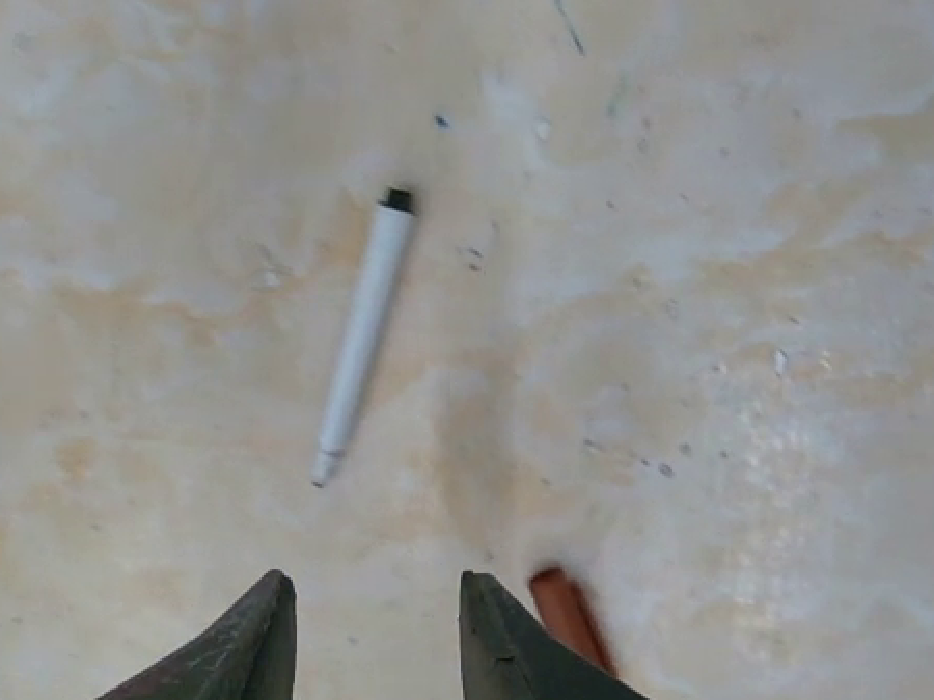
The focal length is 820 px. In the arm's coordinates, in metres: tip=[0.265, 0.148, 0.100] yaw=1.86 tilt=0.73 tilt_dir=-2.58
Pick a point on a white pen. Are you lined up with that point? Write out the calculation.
White pen: pixel (393, 217)
Going straight down, the gripper lands at: (454, 490)
Offset right in the image ≈ -0.016 m
Offset up in the image ≈ 0.074 m
Image right, in the arm's axes = (cos(yaw), sin(yaw)) = (cos(1.86), sin(1.86)) = (-0.285, 0.958)
Image up, in the arm's axes = (-sin(yaw), cos(yaw)) = (-0.958, -0.285)
Move = offset right × image right + offset up × image up = -0.016 × (-0.285, 0.958) + 0.074 × (-0.958, -0.285) = (-0.066, -0.036) m
Goal = tip + move = (0.265, 0.148) + (-0.066, -0.036) = (0.199, 0.112) m
Length of the move = √((-0.066)² + (-0.036)²) = 0.075 m
Lined up (within 0.02 m)? 0.075 ≥ 0.02, so no
